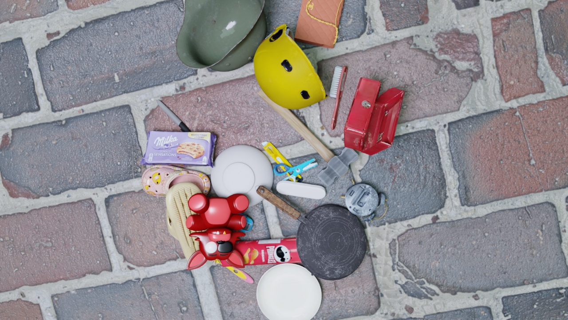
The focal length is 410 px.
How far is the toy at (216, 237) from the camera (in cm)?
105.9
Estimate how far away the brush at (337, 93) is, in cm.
109.3
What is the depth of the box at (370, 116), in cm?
102.6
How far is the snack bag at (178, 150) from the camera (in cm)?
112.1
